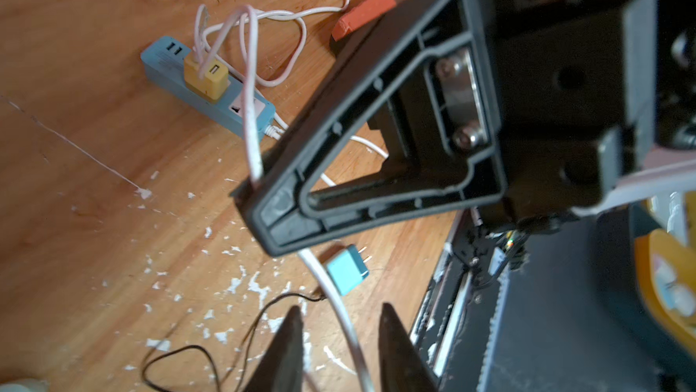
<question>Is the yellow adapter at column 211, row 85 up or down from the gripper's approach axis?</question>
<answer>In the gripper frame, pointing straight at the yellow adapter at column 211, row 85 requires the gripper to move up.</answer>
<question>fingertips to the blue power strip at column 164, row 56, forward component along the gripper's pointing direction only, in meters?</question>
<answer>0.28 meters along the approach axis.</answer>
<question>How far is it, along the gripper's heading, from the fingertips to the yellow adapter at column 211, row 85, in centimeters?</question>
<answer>24 centimeters in the pointing direction.</answer>
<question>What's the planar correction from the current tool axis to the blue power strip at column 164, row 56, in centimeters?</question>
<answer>The sideways and vertical offset from the gripper's axis to the blue power strip at column 164, row 56 is 21 centimeters to the left and 6 centimeters up.</answer>
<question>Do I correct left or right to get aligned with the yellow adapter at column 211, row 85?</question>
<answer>Going by the photo, left.</answer>
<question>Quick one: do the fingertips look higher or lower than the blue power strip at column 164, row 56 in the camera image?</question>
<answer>The fingertips are lower in the camera image.</answer>
